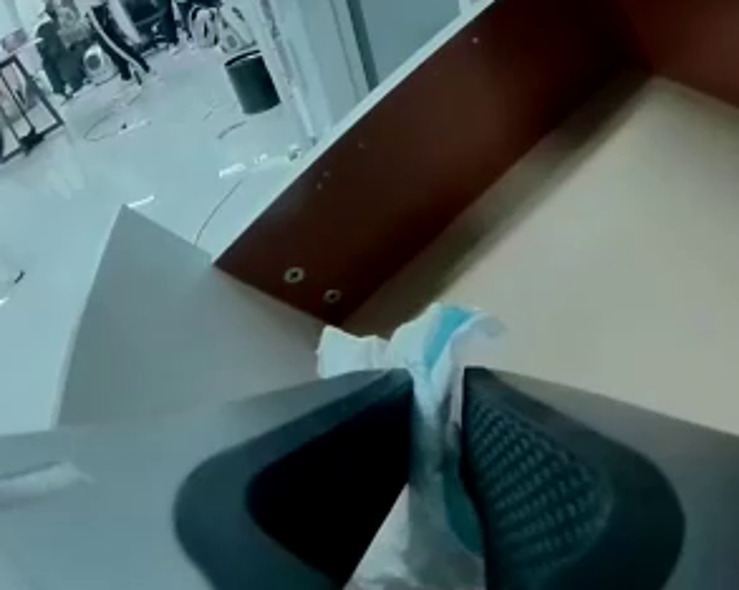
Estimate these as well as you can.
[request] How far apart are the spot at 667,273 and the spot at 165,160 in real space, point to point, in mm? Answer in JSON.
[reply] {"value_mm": 1849}
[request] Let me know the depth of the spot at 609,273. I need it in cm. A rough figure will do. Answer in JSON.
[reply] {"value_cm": 16}
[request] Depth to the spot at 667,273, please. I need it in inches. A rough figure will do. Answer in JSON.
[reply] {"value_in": 6}
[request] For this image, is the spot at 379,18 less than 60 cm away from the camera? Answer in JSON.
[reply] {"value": true}
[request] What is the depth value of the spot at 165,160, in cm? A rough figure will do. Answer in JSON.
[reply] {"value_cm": 156}
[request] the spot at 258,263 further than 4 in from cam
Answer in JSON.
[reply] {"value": true}
